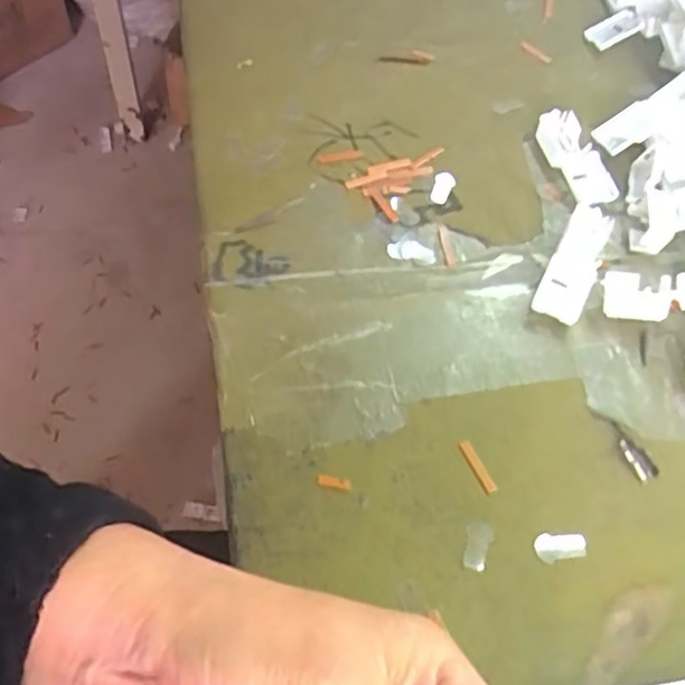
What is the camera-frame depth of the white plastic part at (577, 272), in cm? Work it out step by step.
Opposite edges: (598, 206), (550, 317)
True span across the line of sight ≈ 5.2 cm
Span in pixels = sqrt((598 - 550)^2 + (317 - 206)^2) = 121 px
Focal length ≈ 710 px
Distance = focal length * true span / span in pixels = 710 * 5.2 / 121 = 30.5 cm
